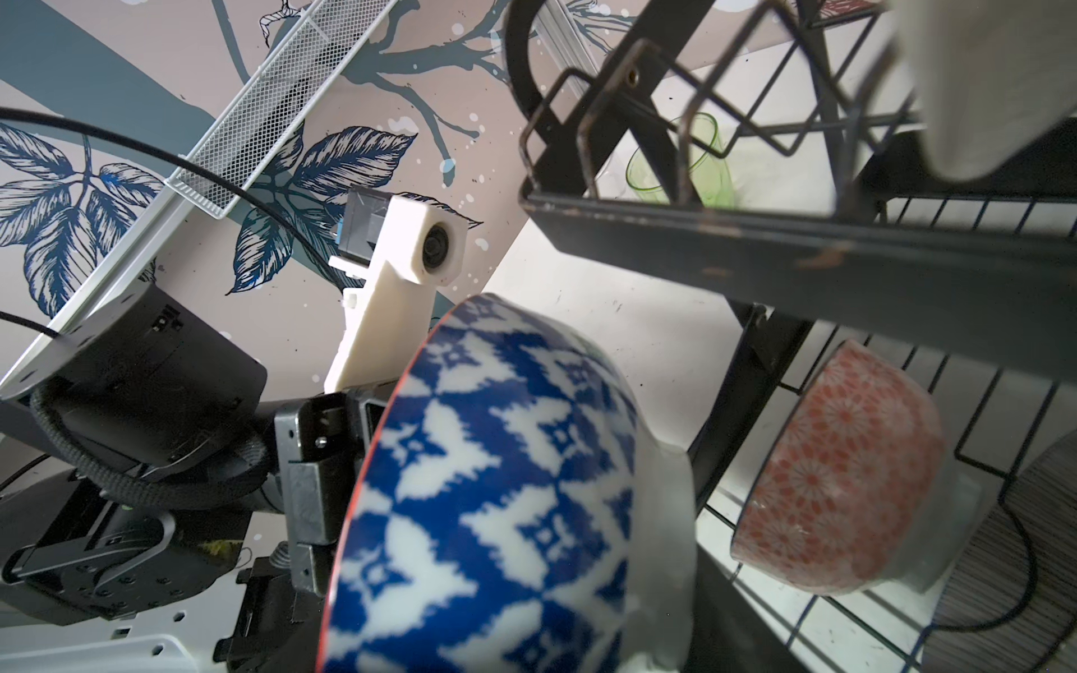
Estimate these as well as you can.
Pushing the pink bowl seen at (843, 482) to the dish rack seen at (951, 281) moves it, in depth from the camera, closer
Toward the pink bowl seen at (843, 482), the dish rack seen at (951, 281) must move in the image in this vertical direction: down.
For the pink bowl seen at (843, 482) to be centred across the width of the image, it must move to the left.
